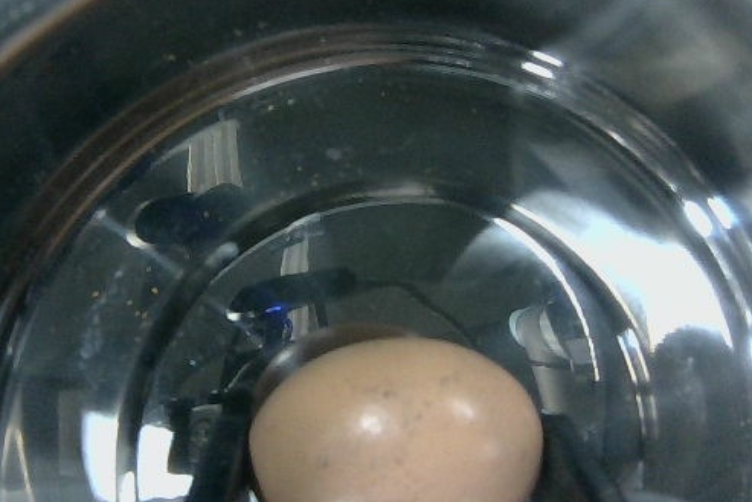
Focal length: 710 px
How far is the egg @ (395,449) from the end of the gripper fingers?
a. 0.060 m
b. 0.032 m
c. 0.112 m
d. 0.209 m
b.

